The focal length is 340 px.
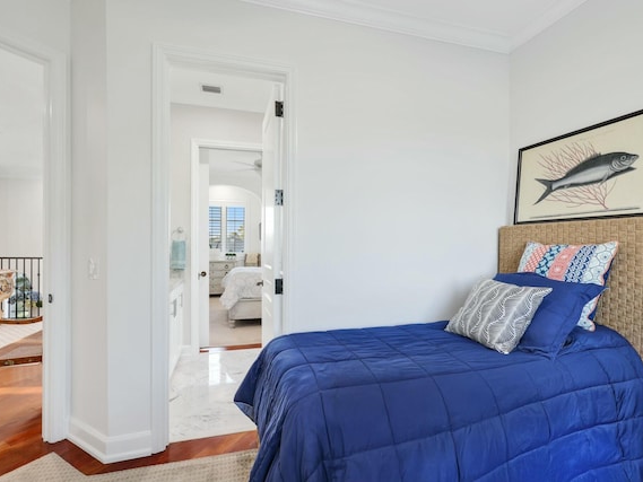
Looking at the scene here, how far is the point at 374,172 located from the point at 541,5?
1.46 metres

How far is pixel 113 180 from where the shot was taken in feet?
5.84

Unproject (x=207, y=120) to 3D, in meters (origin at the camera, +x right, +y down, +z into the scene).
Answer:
(-1.21, -1.28, 3.51)

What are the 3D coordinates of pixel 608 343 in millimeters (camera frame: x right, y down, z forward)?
(1378, 495, 1678)

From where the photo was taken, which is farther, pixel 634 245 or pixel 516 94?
pixel 516 94

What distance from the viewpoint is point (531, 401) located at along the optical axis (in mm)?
1353

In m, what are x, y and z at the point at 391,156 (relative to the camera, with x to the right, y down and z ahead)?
(0.46, -0.56, 2.23)

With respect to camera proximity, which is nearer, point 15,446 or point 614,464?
point 614,464

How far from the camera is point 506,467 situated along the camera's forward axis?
123 centimetres

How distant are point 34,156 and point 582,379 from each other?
7.59 metres

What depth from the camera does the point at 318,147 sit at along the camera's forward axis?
6.80 ft

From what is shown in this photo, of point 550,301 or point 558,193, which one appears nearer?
point 550,301

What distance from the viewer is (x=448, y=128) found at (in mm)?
2363

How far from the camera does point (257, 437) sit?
82.8 inches

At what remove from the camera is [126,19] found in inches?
70.2

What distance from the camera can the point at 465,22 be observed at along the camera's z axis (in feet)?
7.52

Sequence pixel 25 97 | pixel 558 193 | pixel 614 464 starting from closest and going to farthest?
pixel 614 464 → pixel 558 193 → pixel 25 97

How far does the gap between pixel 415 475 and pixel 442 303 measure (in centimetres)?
143

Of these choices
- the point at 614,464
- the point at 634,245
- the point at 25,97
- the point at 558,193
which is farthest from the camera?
the point at 25,97

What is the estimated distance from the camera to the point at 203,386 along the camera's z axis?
2.78m

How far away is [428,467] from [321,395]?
40 centimetres

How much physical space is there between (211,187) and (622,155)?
26.3ft

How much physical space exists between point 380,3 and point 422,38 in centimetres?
39
